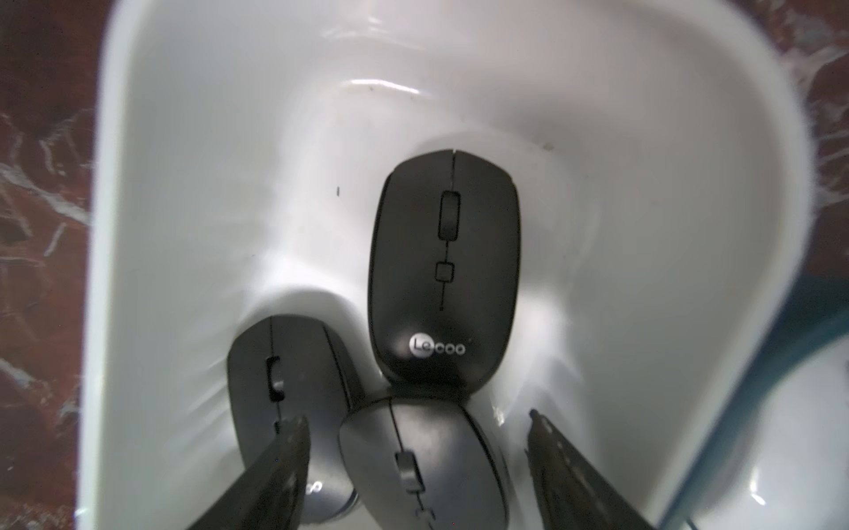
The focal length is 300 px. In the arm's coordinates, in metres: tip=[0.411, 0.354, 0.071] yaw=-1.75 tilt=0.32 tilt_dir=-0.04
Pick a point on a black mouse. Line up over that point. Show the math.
Black mouse: at (422, 463)
Where the gripper would land: (421, 416)
Gap right in the image ≈ 0.001 m
Gap up in the image ≈ -0.016 m
Image right, in the arm's axes = (cos(yaw), sin(yaw)) = (cos(-1.75), sin(-1.75)) = (-0.178, -0.984)
Image up, in the arm's axes = (-sin(yaw), cos(yaw)) = (0.984, -0.178)
Move = gap right * image right + gap up * image up = 0.001 * (-0.178, -0.984) + (-0.016) * (0.984, -0.178) = (-0.016, 0.002) m
Goal = tip + move = (0.411, 0.354) + (-0.016, 0.002) = (0.395, 0.356) m
Distance to move = sqrt((-0.016)^2 + 0.002^2) = 0.016 m
Lined up before moving (within 0.02 m)? 0.016 < 0.02, so yes
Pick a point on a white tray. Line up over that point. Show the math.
White tray: at (184, 137)
Where the gripper would land: (421, 416)
Gap right in the image ≈ -0.071 m
Gap up in the image ≈ 0.085 m
Image right, in the arm's axes = (cos(yaw), sin(yaw)) = (cos(-1.75), sin(-1.75)) = (-0.178, -0.984)
Image up, in the arm's axes = (-sin(yaw), cos(yaw)) = (0.984, -0.178)
Move = gap right * image right + gap up * image up = -0.071 * (-0.178, -0.984) + 0.085 * (0.984, -0.178) = (0.096, 0.055) m
Goal = tip + move = (0.411, 0.354) + (0.096, 0.055) = (0.507, 0.409) m
Distance to move = sqrt(0.096^2 + 0.055^2) = 0.111 m
Lined up before moving (within 0.02 m)? 0.111 >= 0.02, so no
